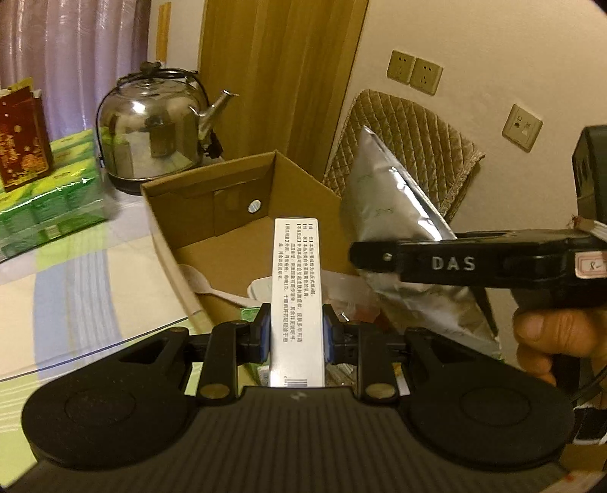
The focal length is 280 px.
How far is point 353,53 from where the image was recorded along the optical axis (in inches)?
29.54

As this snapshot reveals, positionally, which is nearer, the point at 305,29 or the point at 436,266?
the point at 436,266

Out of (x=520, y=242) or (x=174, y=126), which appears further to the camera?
(x=174, y=126)

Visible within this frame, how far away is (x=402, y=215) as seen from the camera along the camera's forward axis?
169mm

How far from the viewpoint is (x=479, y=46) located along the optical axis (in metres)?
0.46

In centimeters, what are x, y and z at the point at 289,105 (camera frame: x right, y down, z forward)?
(-2.8, -40.0, 76.4)

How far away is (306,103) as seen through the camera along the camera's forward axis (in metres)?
0.80

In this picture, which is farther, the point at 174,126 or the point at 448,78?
the point at 448,78

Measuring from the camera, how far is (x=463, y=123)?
0.59 meters

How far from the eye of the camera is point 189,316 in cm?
30.6

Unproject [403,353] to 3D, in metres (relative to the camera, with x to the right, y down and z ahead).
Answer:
(0.036, 0.038, 0.087)

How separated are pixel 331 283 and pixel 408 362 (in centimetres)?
26.9

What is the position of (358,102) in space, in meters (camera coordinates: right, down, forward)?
(0.177, -0.411, 0.754)

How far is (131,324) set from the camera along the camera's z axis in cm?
30.7

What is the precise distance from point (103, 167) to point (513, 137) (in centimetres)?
93.9

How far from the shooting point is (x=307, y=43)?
2.112 ft

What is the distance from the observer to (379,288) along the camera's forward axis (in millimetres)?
188

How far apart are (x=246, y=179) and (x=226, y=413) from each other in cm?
38.7

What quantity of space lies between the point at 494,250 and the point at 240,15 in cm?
69.4

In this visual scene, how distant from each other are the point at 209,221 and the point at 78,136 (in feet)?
1.29

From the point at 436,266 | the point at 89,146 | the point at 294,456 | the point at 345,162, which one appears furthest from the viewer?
the point at 345,162

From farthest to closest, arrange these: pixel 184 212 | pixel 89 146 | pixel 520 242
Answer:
pixel 89 146 → pixel 184 212 → pixel 520 242
